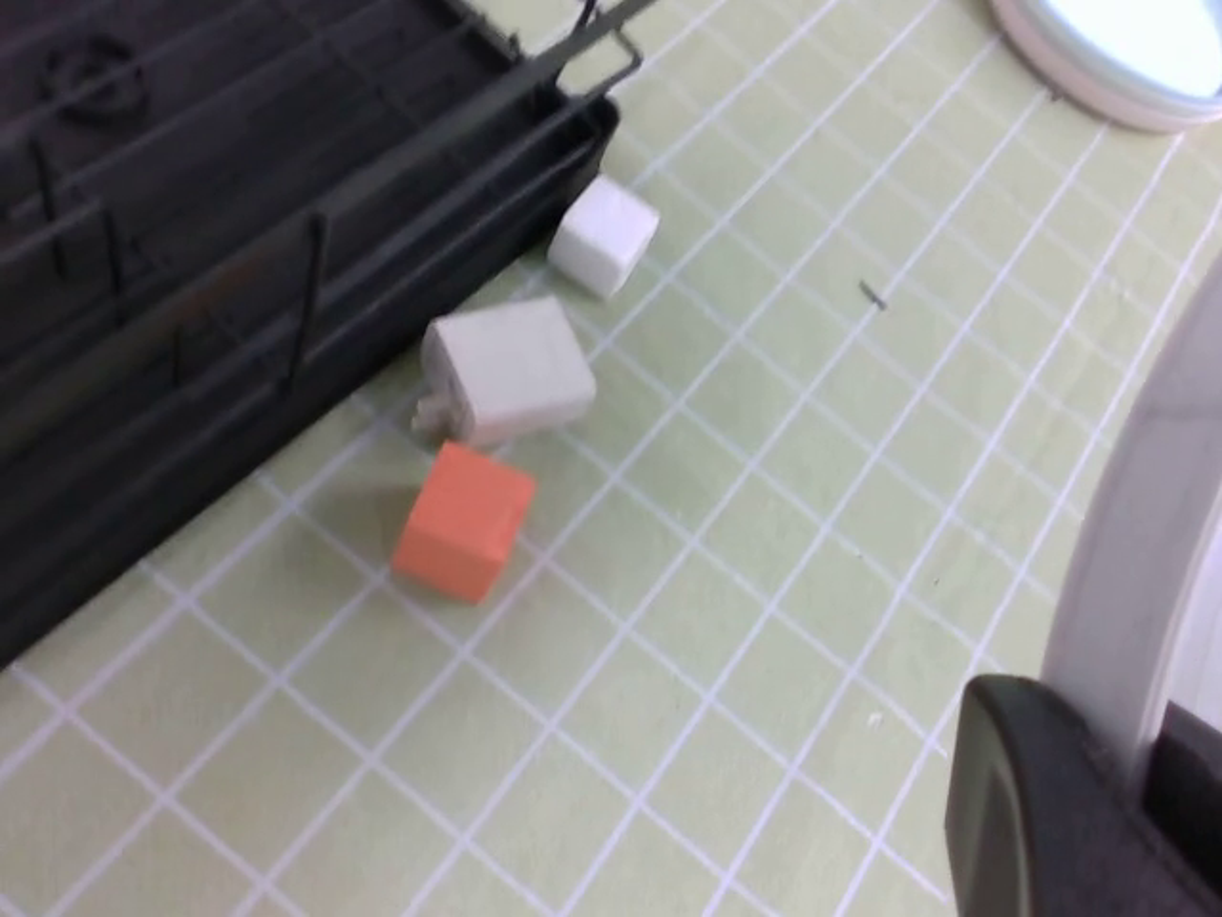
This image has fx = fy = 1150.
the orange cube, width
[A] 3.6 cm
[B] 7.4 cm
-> A
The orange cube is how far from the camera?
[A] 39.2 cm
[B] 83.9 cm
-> A
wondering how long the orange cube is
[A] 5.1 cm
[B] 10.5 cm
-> A
